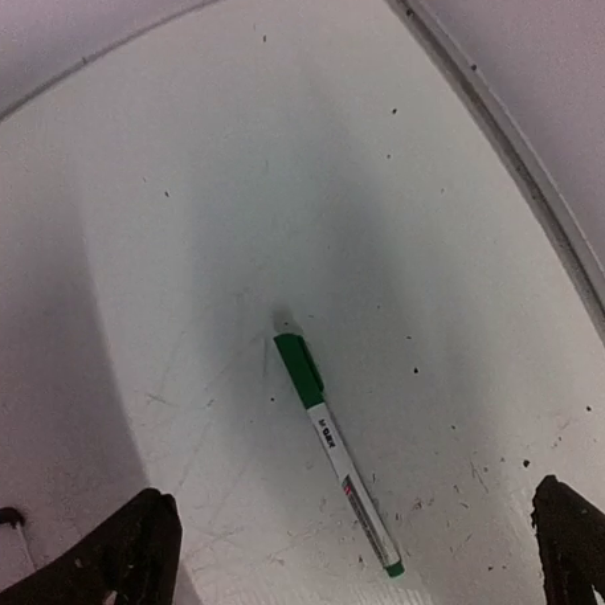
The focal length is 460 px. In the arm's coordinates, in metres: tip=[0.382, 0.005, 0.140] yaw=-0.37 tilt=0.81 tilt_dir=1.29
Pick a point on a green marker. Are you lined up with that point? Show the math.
Green marker: at (332, 457)
Going straight down, the gripper lands at: (380, 476)
Offset right in the picture ≈ -0.025 m
Offset up in the picture ≈ 0.011 m
Picture right, in the arm's axes = (cos(yaw), sin(yaw)) = (cos(-0.37), sin(-0.37)) = (0.932, -0.362)
Picture up, in the arm's axes = (-sin(yaw), cos(yaw)) = (0.362, 0.932)
Move = offset right * picture right + offset up * picture up = -0.025 * (0.932, -0.362) + 0.011 * (0.362, 0.932) = (-0.019, 0.019) m
Goal = tip + move = (0.382, 0.005) + (-0.019, 0.019) = (0.363, 0.024) m
Distance to move = sqrt((-0.019)^2 + 0.019^2) = 0.027 m
Lined up (within 0.02 m)? 0.027 >= 0.02, so no
